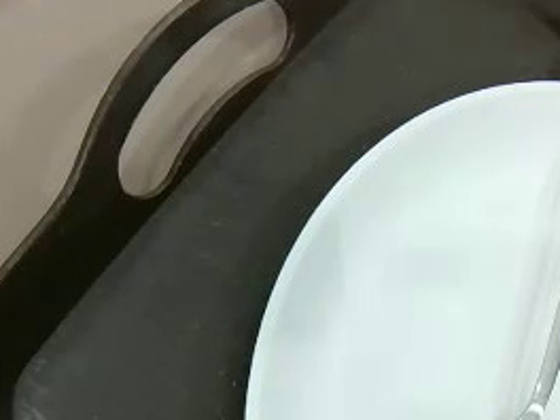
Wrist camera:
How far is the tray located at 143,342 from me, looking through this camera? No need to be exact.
24 centimeters
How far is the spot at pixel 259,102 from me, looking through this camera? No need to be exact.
27 centimeters
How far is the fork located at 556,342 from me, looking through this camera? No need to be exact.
25 centimeters
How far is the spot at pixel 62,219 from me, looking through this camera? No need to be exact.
22 centimeters
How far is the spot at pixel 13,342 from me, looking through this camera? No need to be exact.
22 centimeters
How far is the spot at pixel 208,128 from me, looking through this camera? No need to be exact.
27 centimeters
